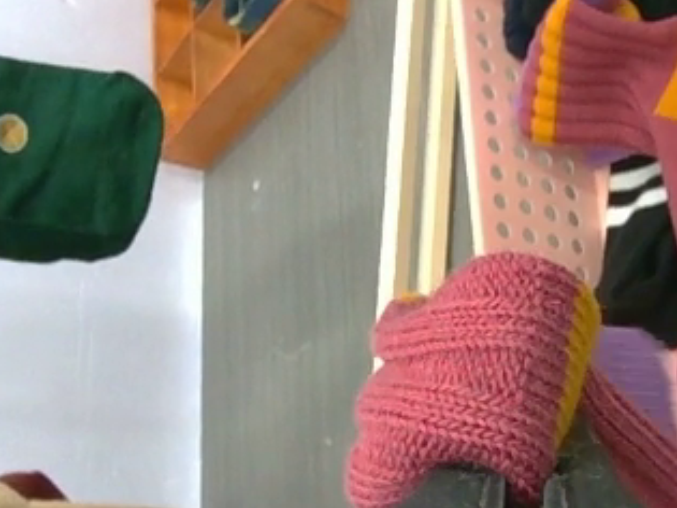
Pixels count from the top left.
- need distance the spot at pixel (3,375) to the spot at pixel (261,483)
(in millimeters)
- ~231 millimeters
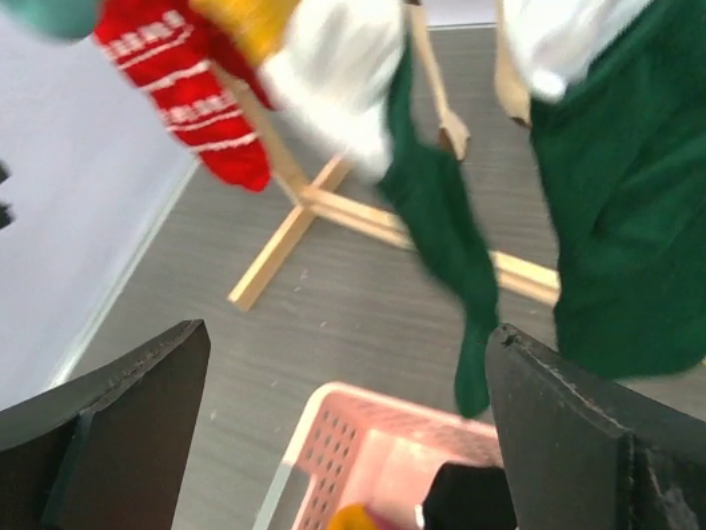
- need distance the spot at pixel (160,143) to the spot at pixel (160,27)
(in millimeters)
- ~443 millimeters
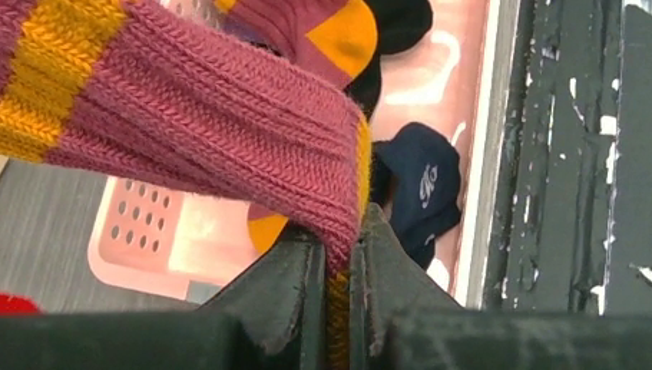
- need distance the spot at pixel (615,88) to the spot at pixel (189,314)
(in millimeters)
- ~418 millimeters
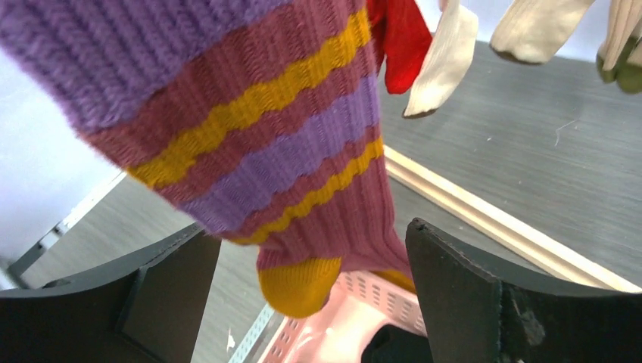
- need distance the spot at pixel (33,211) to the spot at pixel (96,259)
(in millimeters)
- ~174 millimeters
